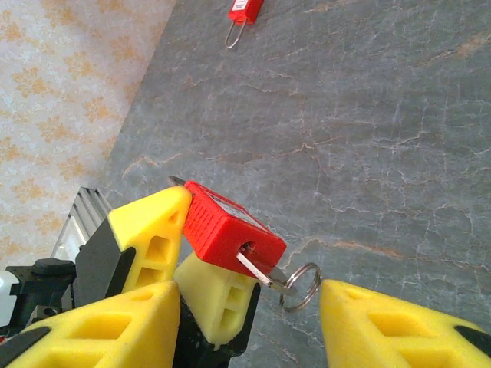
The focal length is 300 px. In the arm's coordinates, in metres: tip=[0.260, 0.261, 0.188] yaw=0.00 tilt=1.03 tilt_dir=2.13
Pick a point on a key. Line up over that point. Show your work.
Key: at (261, 271)
Spot straight below the gripper: (283, 294)
Gap right in the image ≈ -0.009 m
Gap up in the image ≈ 0.008 m
Image right, in the arm's axes = (cos(yaw), sin(yaw)) = (cos(0.00), sin(0.00)) = (1.000, 0.000)
Image up, in the arm's axes = (-sin(yaw), cos(yaw)) = (0.000, 1.000)
Move = gap right × image right + gap up × image up = -0.009 × (1.000, 0.000) + 0.008 × (0.000, 1.000) = (-0.009, 0.008) m
Goal = tip + move = (0.260, 0.261) + (-0.009, 0.008) = (0.251, 0.269) m
Distance to move = √((-0.009)² + 0.008²) = 0.012 m
Lined up to begin with (within 0.02 m)? 0.012 < 0.02, so yes
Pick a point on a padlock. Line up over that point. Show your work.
Padlock: at (231, 225)
Spot straight below the gripper: (283, 294)
Gap right in the image ≈ -0.015 m
Gap up in the image ≈ 0.025 m
Image right, in the arm's axes = (cos(yaw), sin(yaw)) = (cos(0.00), sin(0.00)) = (1.000, 0.000)
Image up, in the arm's axes = (-sin(yaw), cos(yaw)) = (0.000, 1.000)
Move = gap right × image right + gap up × image up = -0.015 × (1.000, 0.000) + 0.025 × (0.000, 1.000) = (-0.015, 0.025) m
Goal = tip + move = (0.260, 0.261) + (-0.015, 0.025) = (0.245, 0.286) m
Distance to move = √((-0.015)² + 0.025²) = 0.029 m
Lined up to begin with (within 0.02 m)? 0.029 ≥ 0.02, so no
